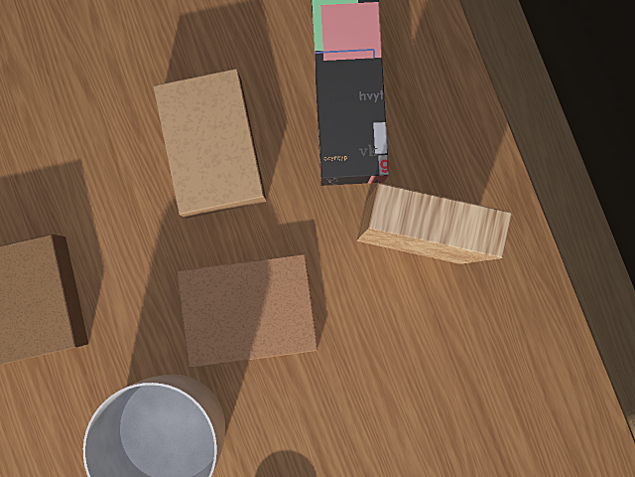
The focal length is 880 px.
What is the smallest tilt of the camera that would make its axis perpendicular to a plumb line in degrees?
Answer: 87
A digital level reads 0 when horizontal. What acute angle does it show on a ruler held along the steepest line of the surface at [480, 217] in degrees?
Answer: 0
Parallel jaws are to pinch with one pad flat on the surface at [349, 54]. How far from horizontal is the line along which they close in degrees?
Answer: 90
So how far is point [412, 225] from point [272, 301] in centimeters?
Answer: 18.4
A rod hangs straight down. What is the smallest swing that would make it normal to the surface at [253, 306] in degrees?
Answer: 0
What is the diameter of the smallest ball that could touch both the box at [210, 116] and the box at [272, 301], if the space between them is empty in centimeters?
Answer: 4.3
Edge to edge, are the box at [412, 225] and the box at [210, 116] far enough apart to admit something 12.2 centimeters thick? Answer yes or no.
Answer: no
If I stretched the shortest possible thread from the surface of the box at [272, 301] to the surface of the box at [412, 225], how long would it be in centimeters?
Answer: 4.4
